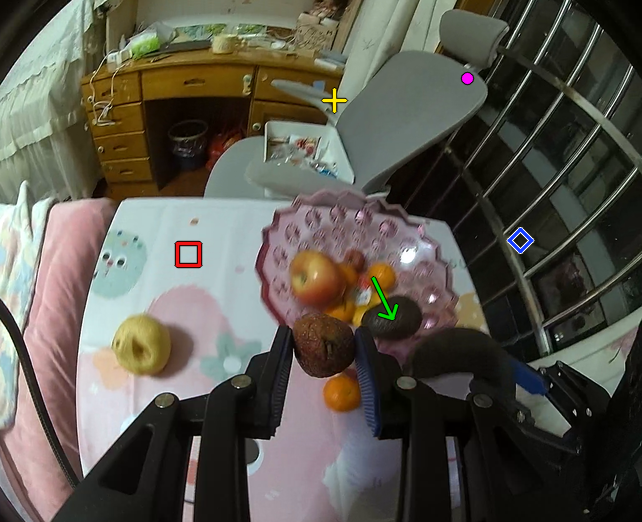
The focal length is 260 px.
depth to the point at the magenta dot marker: 38.5 cm
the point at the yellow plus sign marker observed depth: 80.4 cm
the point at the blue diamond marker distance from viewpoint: 44.7 cm
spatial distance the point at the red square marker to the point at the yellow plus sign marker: 78.0 cm
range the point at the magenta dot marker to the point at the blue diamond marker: 37.8 cm
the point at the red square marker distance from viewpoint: 33.1 cm
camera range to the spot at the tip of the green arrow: 28.2 cm
